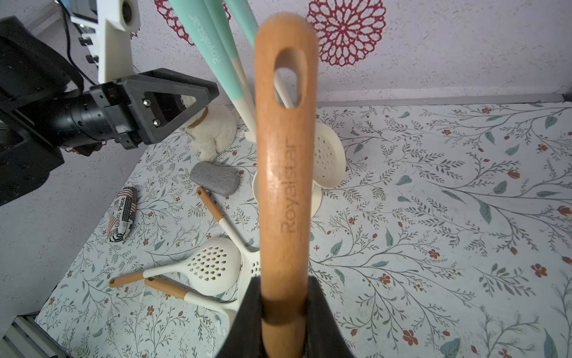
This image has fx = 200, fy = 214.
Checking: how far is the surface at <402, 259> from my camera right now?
350 millimetres
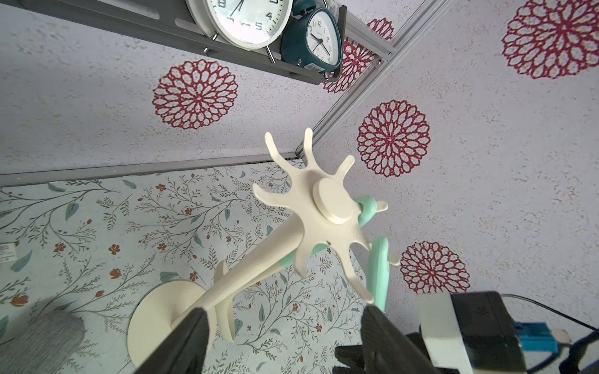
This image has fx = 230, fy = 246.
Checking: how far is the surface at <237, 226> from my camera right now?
544 millimetres
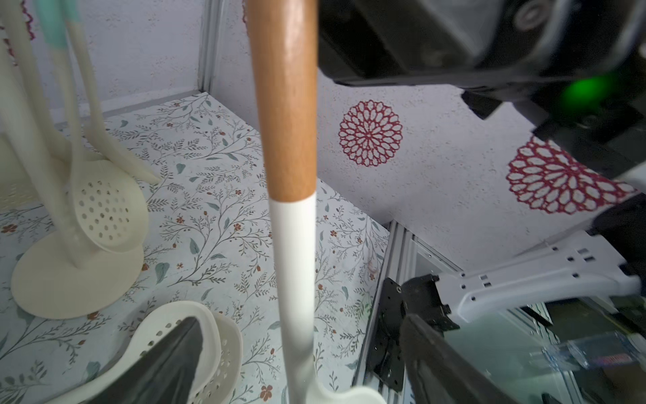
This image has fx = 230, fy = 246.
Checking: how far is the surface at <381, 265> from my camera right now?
578 millimetres
